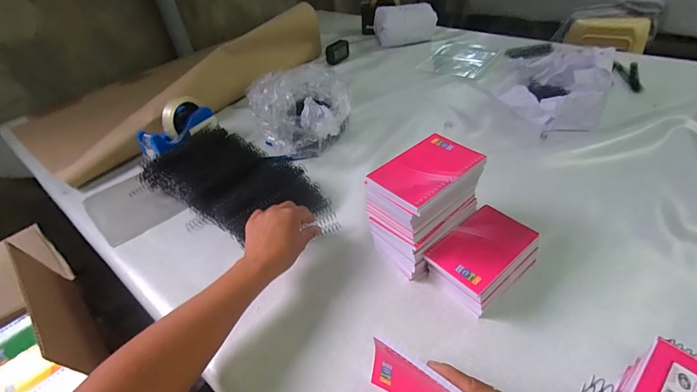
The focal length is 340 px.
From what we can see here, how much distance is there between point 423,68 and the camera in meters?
1.027

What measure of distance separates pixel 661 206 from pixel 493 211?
0.300 metres

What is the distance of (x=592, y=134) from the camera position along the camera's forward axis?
2.229 feet

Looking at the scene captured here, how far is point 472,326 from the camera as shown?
16.18 inches

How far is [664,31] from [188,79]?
2.165 m

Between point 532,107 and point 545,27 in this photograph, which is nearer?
point 532,107

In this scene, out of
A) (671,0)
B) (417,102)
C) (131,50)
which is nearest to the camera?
(417,102)

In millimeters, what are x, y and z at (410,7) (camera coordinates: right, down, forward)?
(198, -604, 1094)

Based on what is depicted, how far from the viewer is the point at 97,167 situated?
67.9 centimetres

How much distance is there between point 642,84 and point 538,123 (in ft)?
1.116

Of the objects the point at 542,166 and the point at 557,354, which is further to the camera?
the point at 542,166

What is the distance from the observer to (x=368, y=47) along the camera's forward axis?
1.147m

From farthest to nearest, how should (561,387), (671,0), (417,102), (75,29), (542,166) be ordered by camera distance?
(671,0), (75,29), (417,102), (542,166), (561,387)

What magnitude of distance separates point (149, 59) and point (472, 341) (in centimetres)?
135.5

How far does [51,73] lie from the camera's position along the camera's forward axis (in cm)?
100.1

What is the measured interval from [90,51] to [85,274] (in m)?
0.765

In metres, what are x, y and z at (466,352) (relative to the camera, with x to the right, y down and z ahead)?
(0.135, 0.179, 0.390)

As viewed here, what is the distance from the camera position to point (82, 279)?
4.023 ft

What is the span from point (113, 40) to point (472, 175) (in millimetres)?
1253

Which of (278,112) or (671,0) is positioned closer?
(278,112)

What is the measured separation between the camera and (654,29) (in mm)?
1688

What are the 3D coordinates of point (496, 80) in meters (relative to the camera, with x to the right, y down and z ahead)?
(0.357, -0.279, 0.825)

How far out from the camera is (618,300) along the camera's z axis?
1.462 ft
